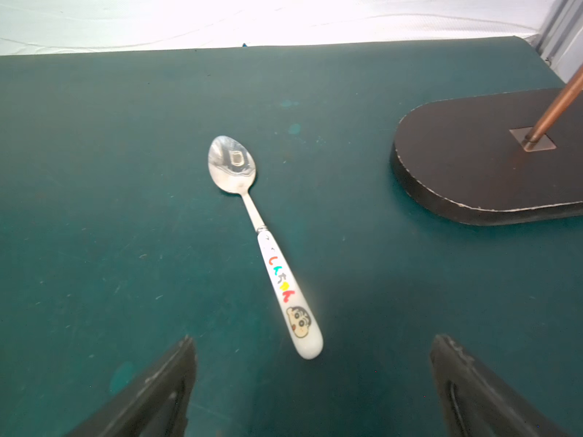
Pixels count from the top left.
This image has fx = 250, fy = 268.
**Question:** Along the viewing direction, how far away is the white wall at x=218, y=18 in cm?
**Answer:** 38.5 cm

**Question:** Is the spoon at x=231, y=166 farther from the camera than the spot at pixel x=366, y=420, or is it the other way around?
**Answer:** The spoon at x=231, y=166

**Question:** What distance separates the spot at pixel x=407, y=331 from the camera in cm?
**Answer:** 15.1 cm

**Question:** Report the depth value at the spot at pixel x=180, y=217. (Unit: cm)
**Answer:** 22.0 cm

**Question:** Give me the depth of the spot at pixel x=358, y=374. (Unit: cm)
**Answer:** 14.2 cm

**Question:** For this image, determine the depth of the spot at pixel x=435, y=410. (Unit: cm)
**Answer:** 12.8 cm

